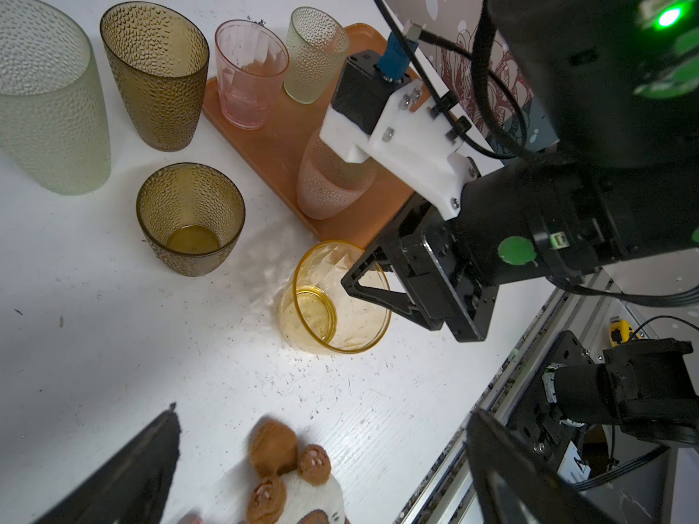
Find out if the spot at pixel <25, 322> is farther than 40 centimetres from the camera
Nope.
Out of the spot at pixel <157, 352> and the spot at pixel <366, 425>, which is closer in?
The spot at pixel <157, 352>.
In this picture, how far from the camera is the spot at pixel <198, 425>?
About 22.7 centimetres.
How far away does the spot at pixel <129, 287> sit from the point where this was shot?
About 23.4 centimetres.
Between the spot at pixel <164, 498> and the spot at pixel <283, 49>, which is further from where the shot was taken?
The spot at pixel <283, 49>.
